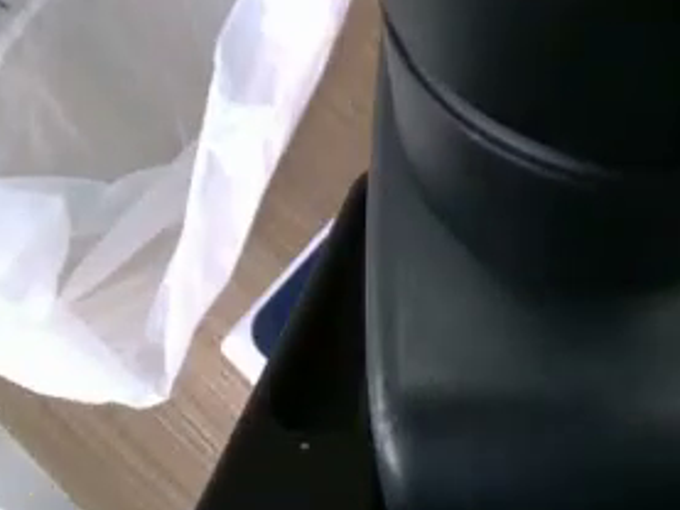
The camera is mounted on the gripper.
which is deeper the spot at pixel 202,393 or the spot at pixel 1,359 the spot at pixel 202,393
Check if the spot at pixel 298,67 is closer to camera than the spot at pixel 340,435. Return a boolean. false
Estimate the camera's range to the spot at pixel 256,430. Answer in cm. 8.5 cm
Please tell me the depth of the spot at pixel 35,123 as seen from the camera. Answer in cm. 39.8 cm
Along the viewing direction, how far away is the spot at pixel 165,38? Answer in cm. 39.1 cm
distance from the spot at pixel 35,123 to the spot at pixel 340,435? Answer in cm. 35.4 cm
